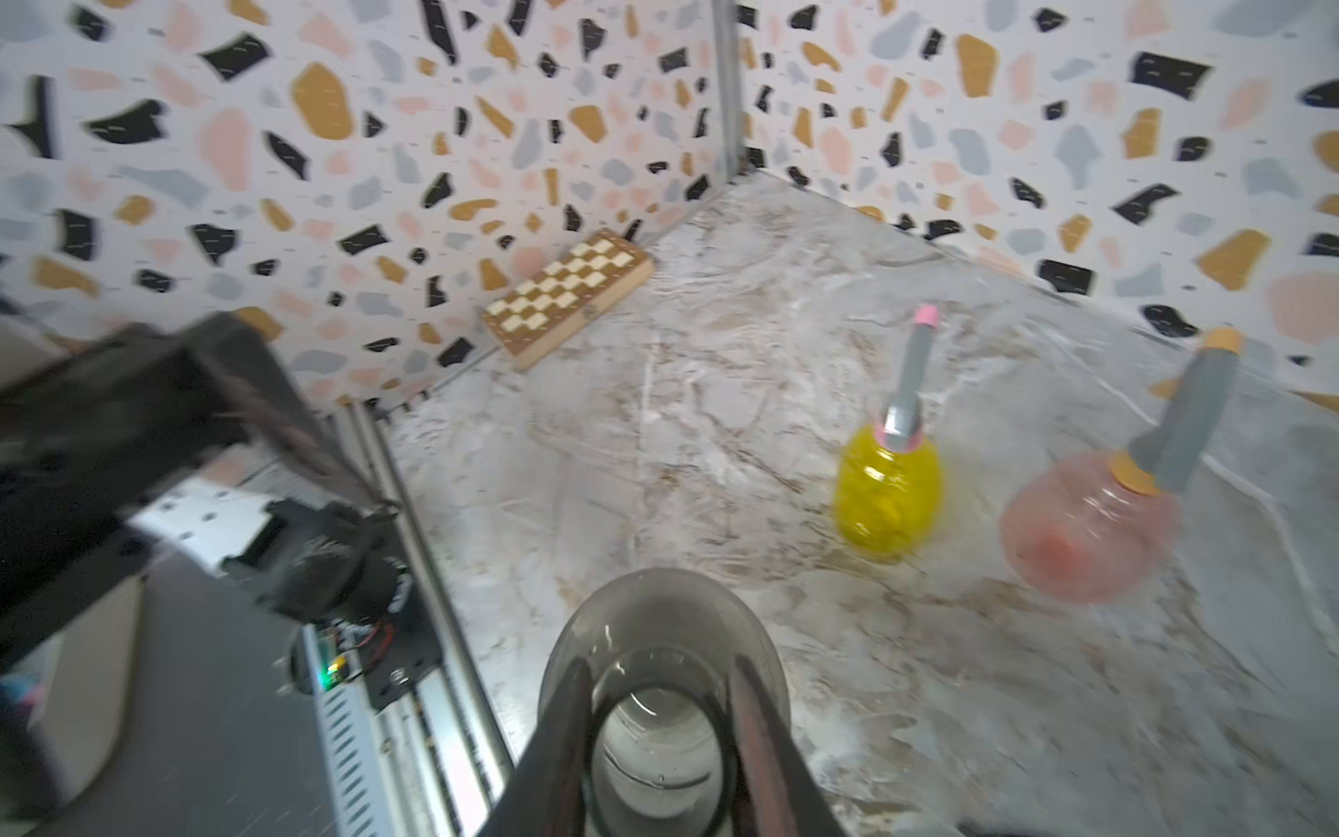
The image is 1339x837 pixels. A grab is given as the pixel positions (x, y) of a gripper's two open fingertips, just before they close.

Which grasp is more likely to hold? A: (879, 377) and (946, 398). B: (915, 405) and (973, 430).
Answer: A

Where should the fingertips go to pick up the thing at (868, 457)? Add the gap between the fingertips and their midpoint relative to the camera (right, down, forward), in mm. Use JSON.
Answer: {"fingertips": [[884, 382], [937, 407]], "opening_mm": 36, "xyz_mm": [167, -13, 314]}

